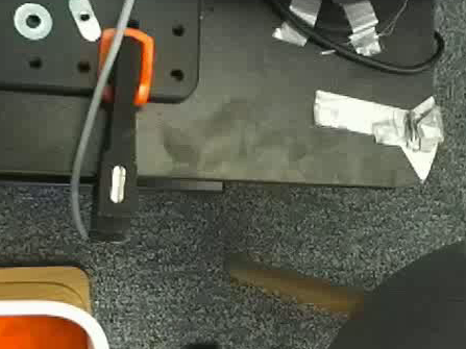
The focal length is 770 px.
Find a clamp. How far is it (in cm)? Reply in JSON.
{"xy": [135, 67], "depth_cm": 41.5}
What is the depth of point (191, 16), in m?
0.437
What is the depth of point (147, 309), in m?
1.197
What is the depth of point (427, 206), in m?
1.333
